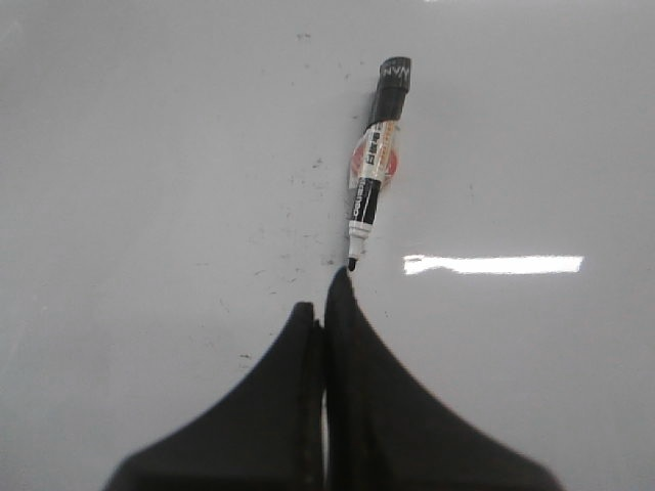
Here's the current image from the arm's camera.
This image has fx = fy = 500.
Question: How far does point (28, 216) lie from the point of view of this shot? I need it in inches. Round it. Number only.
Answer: 14

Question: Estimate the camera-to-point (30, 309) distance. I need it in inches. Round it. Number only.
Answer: 13

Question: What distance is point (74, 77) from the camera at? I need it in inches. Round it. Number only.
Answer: 14

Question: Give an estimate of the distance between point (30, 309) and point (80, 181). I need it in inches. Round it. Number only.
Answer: 4

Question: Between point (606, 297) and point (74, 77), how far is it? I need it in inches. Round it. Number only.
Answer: 15

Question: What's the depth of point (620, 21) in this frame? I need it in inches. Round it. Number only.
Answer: 13

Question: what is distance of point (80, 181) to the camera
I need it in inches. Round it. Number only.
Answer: 14

